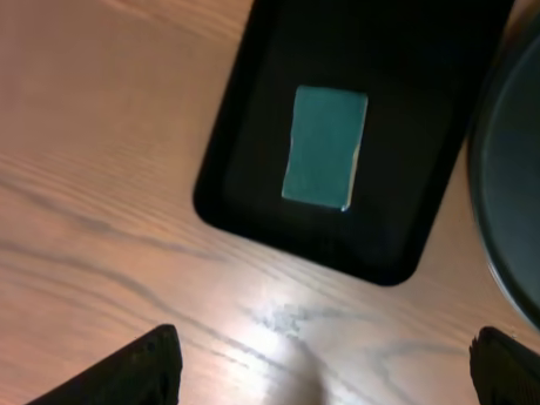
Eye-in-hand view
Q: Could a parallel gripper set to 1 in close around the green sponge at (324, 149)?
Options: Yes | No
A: No
